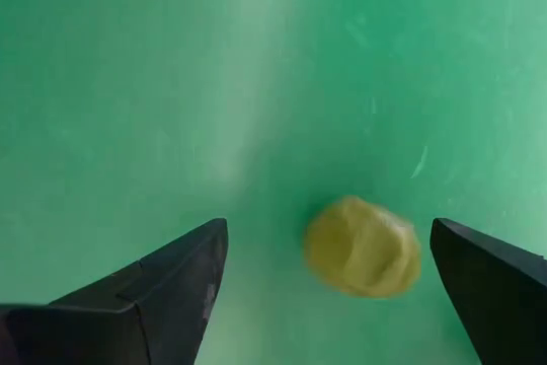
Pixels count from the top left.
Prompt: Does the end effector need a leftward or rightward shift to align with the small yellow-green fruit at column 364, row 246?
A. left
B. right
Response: B. right

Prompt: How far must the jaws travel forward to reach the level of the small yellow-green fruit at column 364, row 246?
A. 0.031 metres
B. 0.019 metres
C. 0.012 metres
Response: A. 0.031 metres

